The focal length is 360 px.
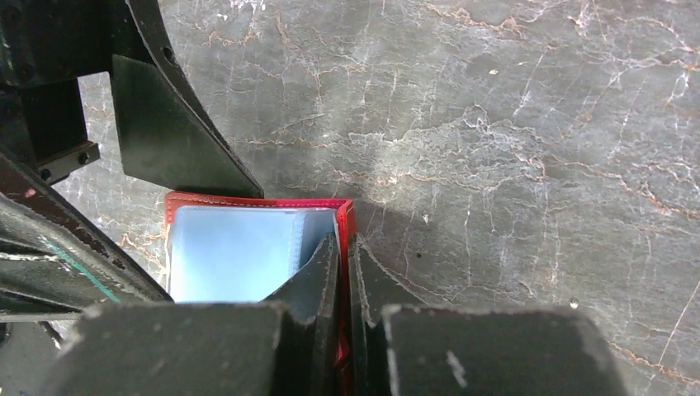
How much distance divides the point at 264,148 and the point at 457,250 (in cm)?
12.7

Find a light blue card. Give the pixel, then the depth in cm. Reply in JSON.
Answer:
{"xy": [235, 252], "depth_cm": 15.5}

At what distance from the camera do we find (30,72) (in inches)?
5.00

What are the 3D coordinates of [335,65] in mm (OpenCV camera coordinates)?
(-7, -75, 200)

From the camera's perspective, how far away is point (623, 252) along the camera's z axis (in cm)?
14.2

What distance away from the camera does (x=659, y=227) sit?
13.8 centimetres

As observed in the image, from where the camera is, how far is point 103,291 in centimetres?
10.5

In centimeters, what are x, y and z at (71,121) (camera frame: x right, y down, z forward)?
(-12.7, -3.6, 16.2)

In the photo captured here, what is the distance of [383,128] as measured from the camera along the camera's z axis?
0.613 ft

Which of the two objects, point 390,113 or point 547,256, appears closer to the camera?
point 547,256

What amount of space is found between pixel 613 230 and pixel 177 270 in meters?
0.189

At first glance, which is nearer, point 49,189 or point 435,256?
point 49,189

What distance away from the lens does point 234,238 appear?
156 mm

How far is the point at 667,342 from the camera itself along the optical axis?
0.136 meters

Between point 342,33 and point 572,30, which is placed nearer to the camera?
point 572,30

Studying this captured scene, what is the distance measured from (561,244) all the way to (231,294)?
0.145 m

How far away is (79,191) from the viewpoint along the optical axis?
0.294m

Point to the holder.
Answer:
(345, 216)

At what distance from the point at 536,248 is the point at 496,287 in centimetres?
2.4
